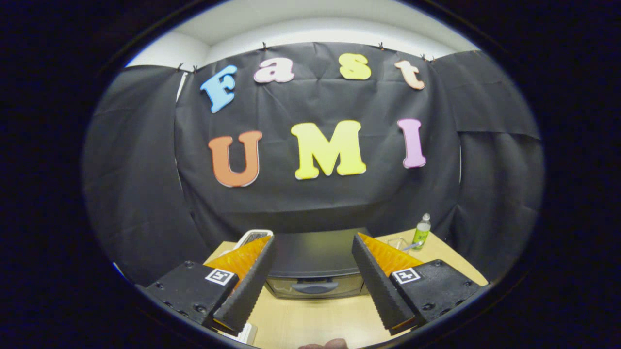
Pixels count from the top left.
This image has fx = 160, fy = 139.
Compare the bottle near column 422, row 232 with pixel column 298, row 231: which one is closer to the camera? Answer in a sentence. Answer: The bottle near column 422, row 232 sits closer.
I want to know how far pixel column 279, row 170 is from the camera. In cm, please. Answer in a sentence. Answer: It's about 73.2 centimetres away.
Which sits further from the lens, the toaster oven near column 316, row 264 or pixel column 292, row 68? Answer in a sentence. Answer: Pixel column 292, row 68 is the more distant one.
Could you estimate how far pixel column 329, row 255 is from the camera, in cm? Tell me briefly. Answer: Roughly 37.4 centimetres.
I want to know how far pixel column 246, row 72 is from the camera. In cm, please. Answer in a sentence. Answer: Its depth is about 66.5 centimetres.
